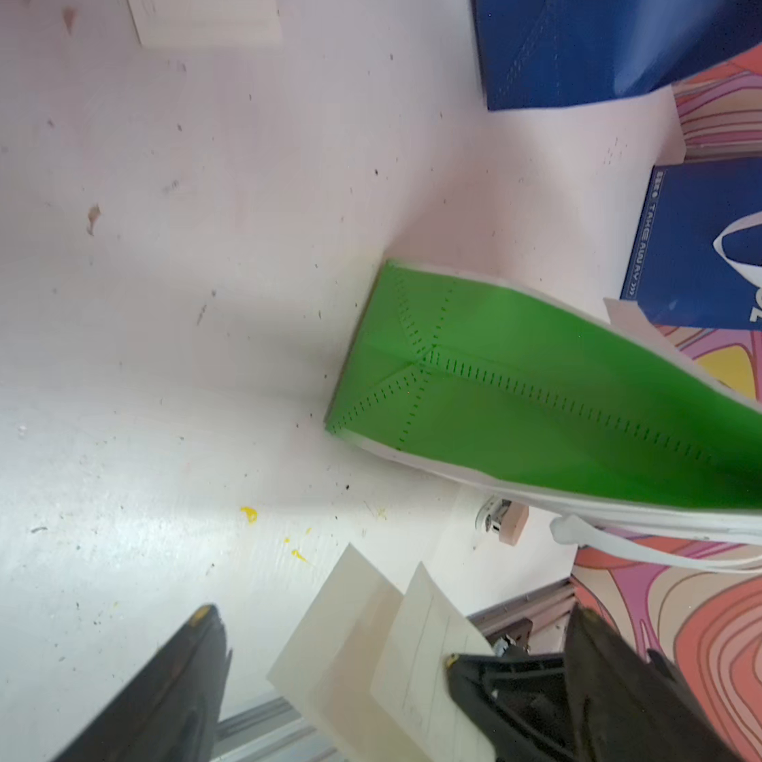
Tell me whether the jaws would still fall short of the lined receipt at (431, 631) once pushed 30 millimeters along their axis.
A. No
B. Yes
B
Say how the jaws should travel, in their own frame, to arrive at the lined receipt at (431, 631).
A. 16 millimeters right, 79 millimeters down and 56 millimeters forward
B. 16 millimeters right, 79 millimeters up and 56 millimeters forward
A
